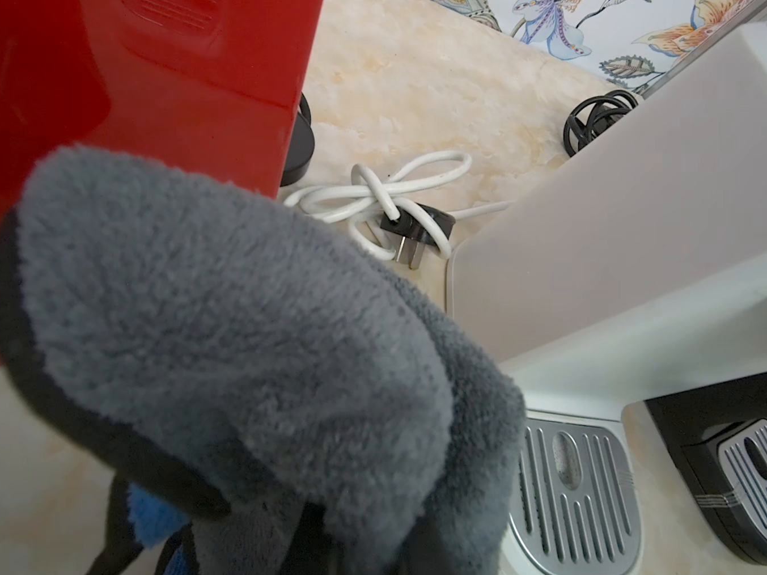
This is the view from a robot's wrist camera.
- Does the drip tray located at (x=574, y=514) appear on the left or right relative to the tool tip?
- Right, as far as I can tell.
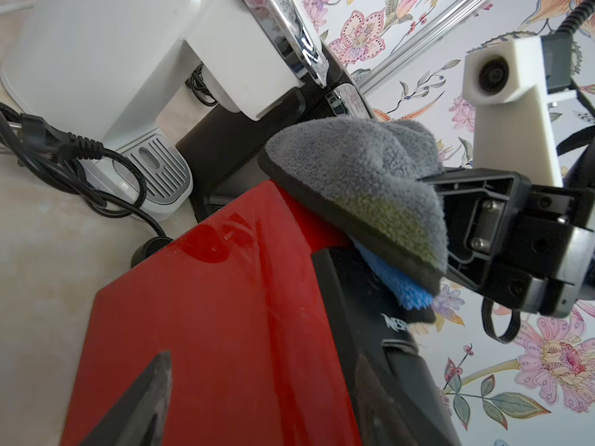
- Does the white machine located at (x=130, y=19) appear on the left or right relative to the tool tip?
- Left, as far as I can tell.
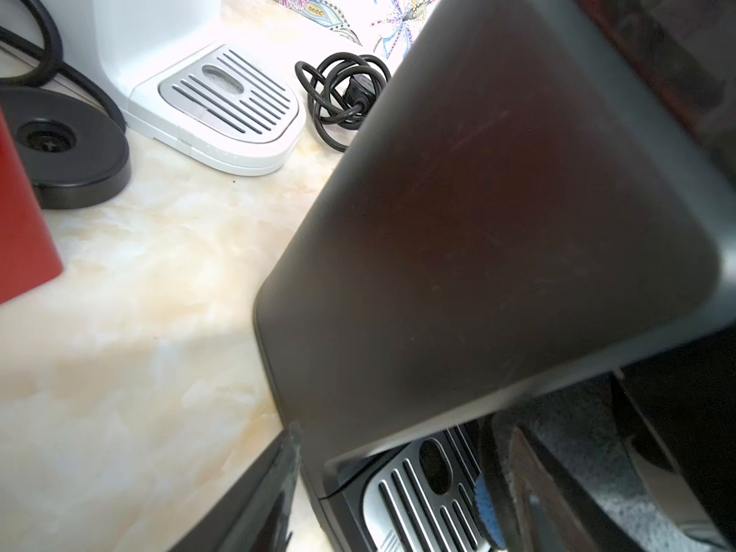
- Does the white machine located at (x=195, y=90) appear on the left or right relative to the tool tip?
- Left, as far as I can tell.
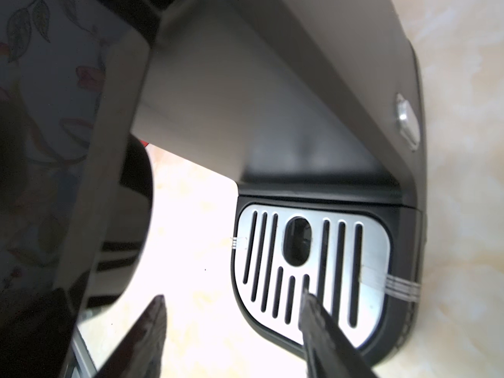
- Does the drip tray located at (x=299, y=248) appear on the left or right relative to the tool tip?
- Right, as far as I can tell.
